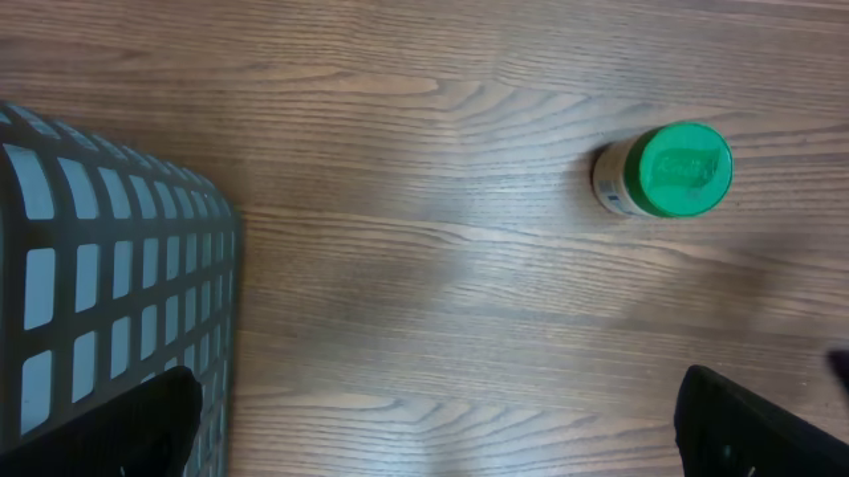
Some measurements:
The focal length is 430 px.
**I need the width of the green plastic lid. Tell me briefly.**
Close to 2.8 inches.

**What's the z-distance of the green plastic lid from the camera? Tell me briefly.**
Estimated at 11.5 inches.

